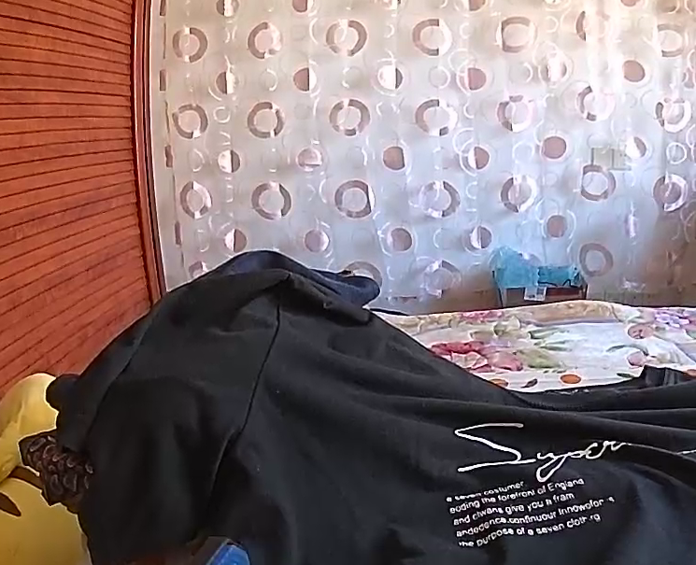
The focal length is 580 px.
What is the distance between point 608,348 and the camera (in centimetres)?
122.0

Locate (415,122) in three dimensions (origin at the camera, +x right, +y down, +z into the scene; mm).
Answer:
(227, -598, 2107)

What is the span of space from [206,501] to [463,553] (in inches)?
5.80

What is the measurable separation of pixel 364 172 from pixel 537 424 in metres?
1.854

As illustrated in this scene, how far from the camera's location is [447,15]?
6.511 feet

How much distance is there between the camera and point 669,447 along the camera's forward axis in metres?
0.367

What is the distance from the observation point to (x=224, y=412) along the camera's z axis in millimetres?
321

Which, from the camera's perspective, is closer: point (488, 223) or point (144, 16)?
point (144, 16)

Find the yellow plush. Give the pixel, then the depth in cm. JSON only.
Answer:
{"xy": [5, 553], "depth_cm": 48.6}

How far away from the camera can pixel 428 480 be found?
35.1 cm

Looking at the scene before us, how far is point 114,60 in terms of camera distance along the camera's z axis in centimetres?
114.9

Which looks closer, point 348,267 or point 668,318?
point 668,318

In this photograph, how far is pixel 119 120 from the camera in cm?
119.9

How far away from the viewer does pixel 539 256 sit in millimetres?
2148

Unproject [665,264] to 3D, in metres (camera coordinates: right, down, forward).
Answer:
(1.228, -0.104, 2.039)

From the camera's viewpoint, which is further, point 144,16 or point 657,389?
point 144,16

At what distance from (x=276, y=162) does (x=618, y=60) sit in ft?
4.408

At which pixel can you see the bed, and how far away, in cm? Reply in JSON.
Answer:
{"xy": [561, 343], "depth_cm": 127.5}

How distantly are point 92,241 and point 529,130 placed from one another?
157.6 centimetres
